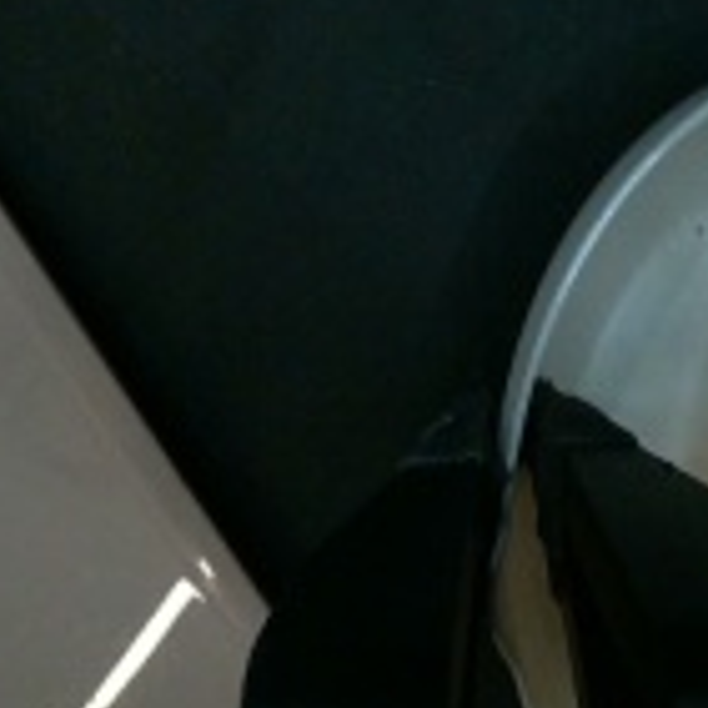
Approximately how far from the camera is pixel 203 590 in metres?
0.15

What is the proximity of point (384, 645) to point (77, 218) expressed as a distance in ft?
0.30

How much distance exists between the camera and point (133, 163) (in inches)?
5.57

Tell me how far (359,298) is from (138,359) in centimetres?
4.0

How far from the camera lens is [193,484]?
151 mm

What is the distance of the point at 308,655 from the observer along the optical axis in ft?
0.25

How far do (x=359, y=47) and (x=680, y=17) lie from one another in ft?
0.19

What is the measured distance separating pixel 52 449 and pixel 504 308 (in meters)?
0.08

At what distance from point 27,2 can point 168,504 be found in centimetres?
6.8

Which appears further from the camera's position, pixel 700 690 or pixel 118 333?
pixel 118 333

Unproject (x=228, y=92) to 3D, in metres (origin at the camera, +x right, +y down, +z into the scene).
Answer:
(-0.021, -0.034, 0.139)

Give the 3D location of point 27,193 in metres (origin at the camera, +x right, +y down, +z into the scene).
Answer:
(-0.055, -0.021, 0.143)

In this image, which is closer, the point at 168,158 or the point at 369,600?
the point at 369,600

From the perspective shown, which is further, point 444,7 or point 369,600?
point 444,7

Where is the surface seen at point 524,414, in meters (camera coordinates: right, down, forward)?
(0.028, 0.007, 0.127)

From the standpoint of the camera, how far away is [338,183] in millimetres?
141

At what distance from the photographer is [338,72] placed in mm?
137

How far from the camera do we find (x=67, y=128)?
0.14m

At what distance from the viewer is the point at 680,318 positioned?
138 millimetres

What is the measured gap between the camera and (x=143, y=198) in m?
0.14
